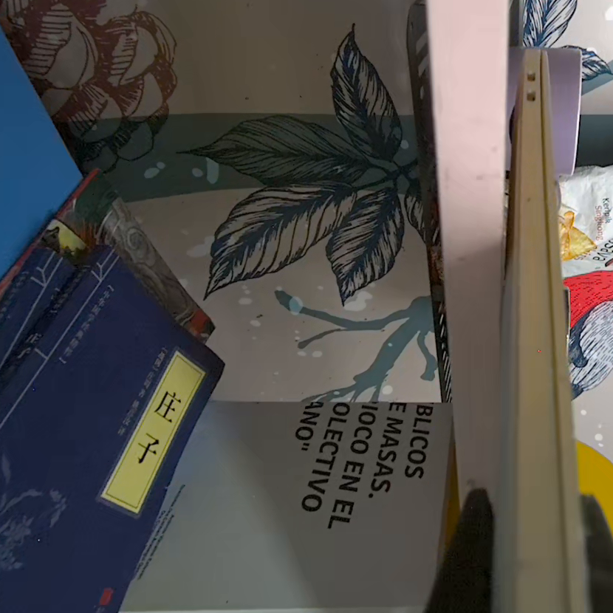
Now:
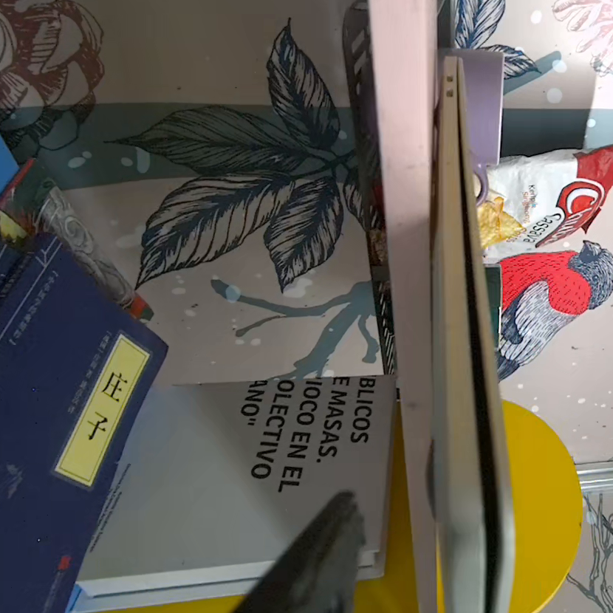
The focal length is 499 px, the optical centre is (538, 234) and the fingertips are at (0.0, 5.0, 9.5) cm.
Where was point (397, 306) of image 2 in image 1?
[452, 331]
